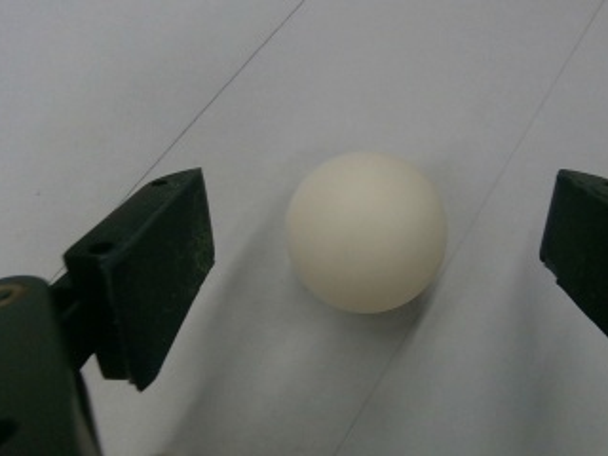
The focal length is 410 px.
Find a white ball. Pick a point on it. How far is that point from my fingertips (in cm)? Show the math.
Where the fingertips would meet: at (369, 210), depth ~ 10.8 cm
White ball: at (367, 221), depth ~ 9.2 cm
Forward = object depth - fingertip depth = 9.2 - 10.8 = -1.6 cm
Right of the fingertips ~ -0.1 cm
Down from the fingertips ~ 0.3 cm
Straight-line distance = sqrt(forward**2 + right**2 + down**2) = sqrt((-1.6)**2 + (-0.1)**2 + 0.3**2) = 1.6 cm
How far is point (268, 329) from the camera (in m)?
0.115
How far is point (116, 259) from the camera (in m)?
0.065
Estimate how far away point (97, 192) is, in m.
0.122
